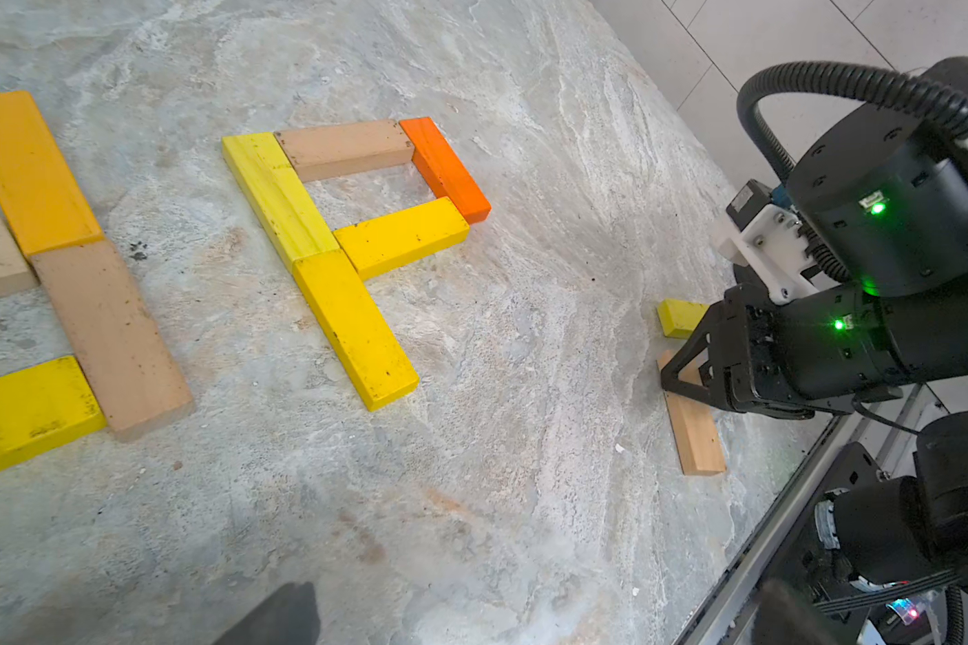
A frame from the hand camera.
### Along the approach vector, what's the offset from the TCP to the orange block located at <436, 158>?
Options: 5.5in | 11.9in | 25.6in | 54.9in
11.9in

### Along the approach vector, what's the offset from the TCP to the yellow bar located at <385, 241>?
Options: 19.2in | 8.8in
8.8in

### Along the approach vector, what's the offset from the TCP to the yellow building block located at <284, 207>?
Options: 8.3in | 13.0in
8.3in

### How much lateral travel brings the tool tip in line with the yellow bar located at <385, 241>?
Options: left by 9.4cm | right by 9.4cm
left by 9.4cm

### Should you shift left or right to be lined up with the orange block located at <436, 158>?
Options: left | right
left

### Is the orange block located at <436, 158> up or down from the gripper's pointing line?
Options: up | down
up

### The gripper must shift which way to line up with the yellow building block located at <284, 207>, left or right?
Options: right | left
left

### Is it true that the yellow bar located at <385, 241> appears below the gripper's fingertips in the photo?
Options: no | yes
no

